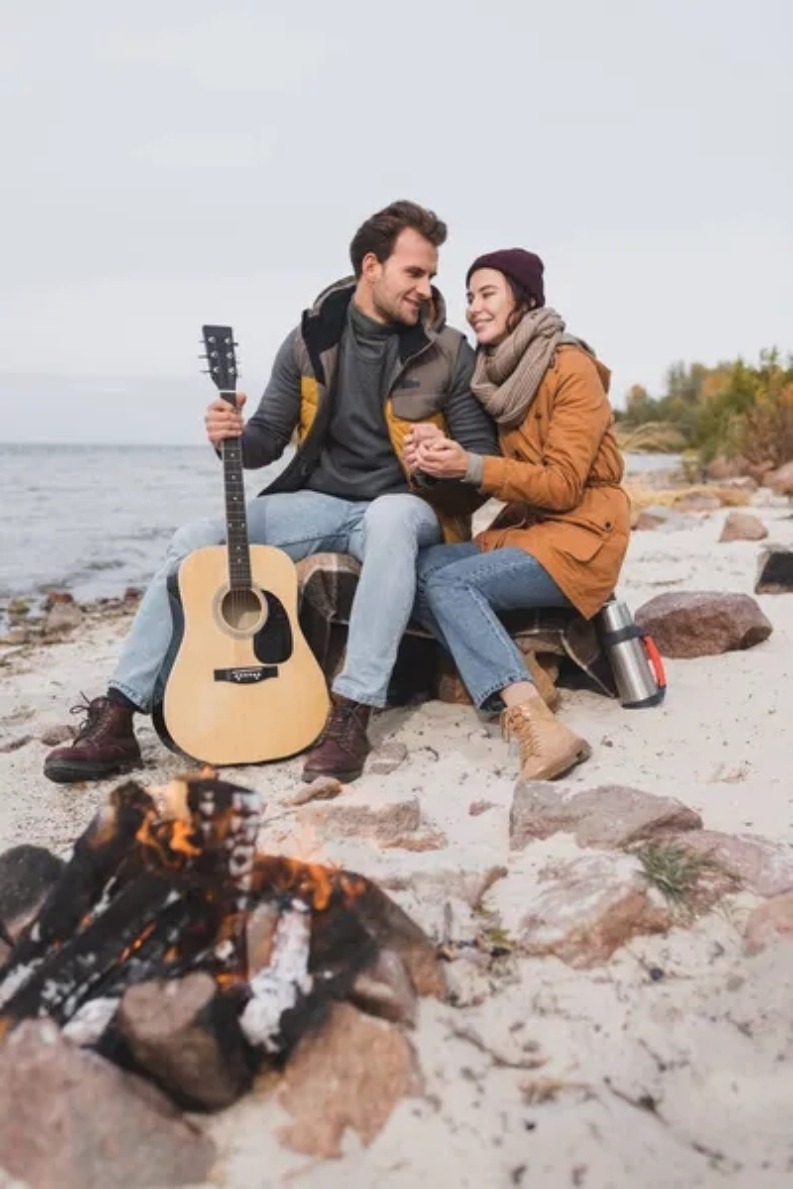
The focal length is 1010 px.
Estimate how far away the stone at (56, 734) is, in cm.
409.4
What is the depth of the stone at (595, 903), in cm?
225.4
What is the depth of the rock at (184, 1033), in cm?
173.0
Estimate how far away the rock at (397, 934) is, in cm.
205.9
